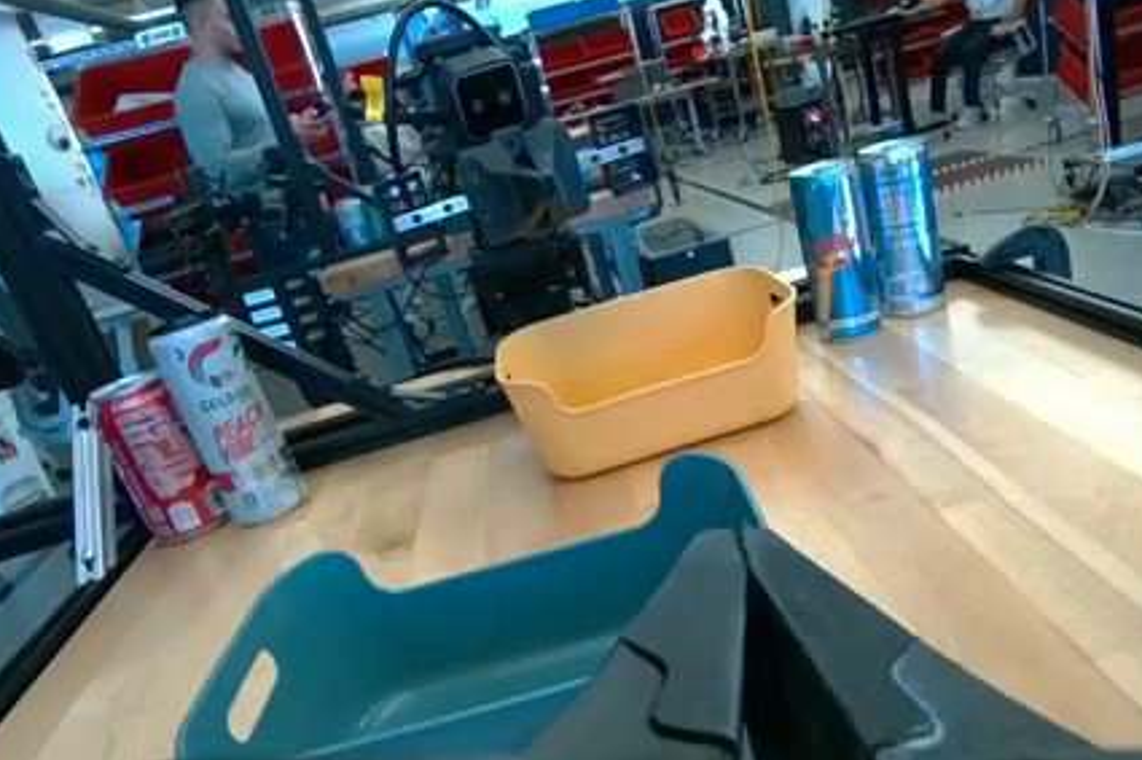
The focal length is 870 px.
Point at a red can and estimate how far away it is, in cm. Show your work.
Location: (167, 482)
Opposite edges: (119, 383), (196, 536)
Span in pixels = sqrt((196 - 119)^2 + (536 - 383)^2) = 171 px
Actual span: about 12.7 cm
Depth = focal length * actual span / span in pixels = 870 * 12.7 / 171 = 64.6 cm
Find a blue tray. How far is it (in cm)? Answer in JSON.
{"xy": [436, 670], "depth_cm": 41.2}
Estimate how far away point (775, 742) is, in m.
0.090
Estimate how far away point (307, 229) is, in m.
2.251
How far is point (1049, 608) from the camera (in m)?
0.350
